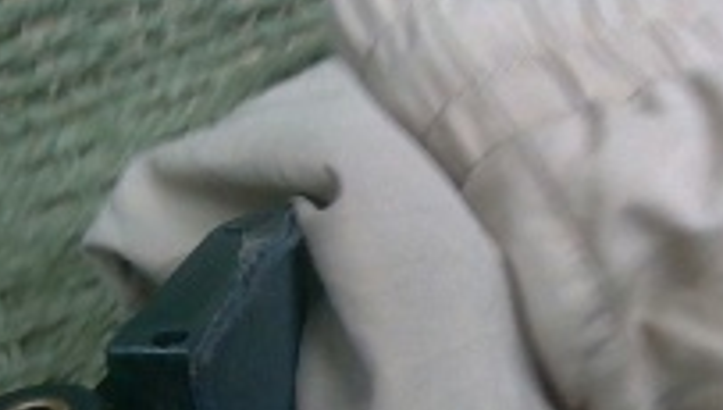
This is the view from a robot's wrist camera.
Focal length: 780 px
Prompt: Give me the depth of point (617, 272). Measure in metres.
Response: 0.111

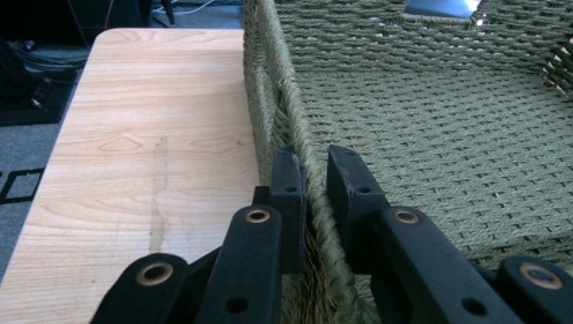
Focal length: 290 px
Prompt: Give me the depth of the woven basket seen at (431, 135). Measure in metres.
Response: 0.268

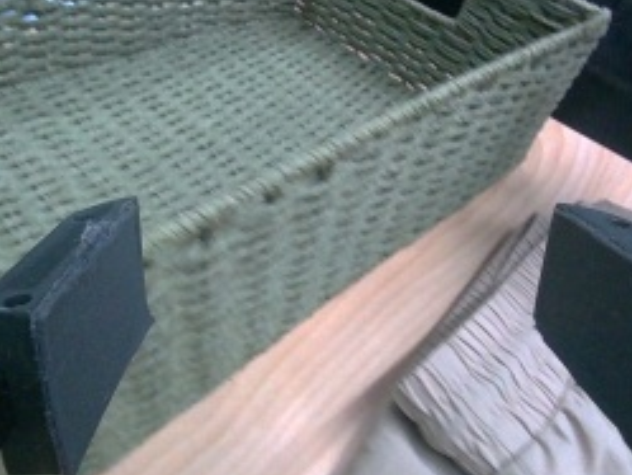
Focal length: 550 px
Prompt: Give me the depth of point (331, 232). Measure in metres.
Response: 0.229

